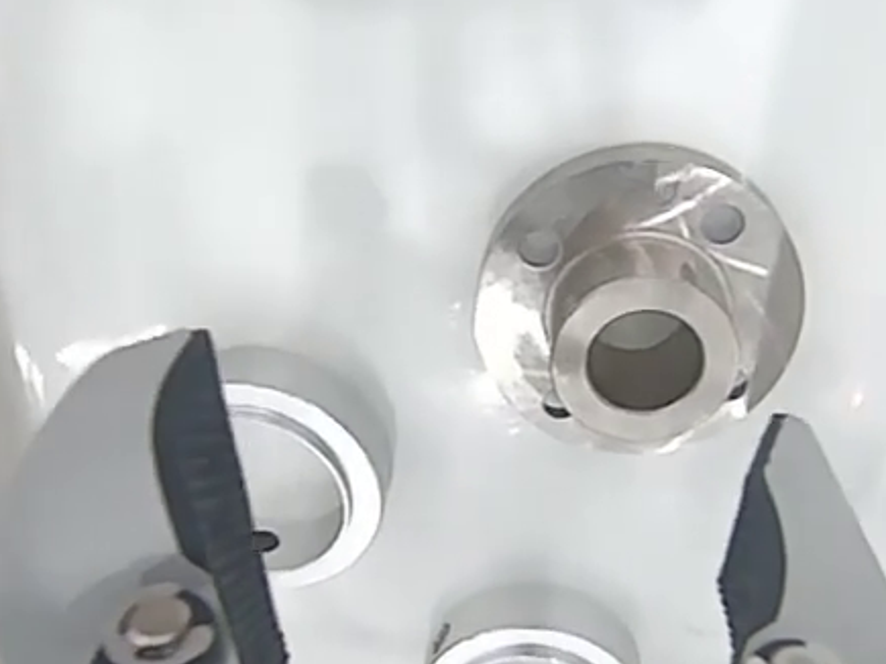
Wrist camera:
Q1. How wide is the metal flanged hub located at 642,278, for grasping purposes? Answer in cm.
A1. About 5.5 centimeters.

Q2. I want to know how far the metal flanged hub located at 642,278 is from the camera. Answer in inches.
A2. About 5.8 inches.

